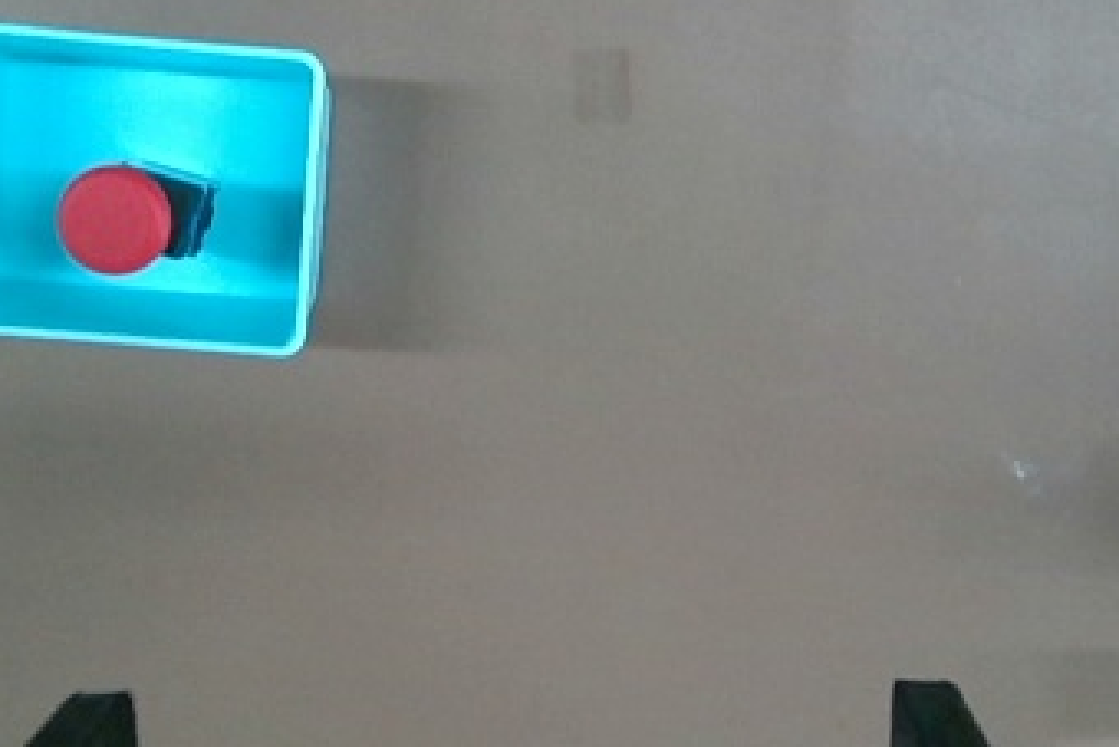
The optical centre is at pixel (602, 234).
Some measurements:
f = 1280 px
Find the red button in the camera frame (x right, y up, z forward) and report its coordinates in centimeters. (-16.8, 1.0, 43.8)
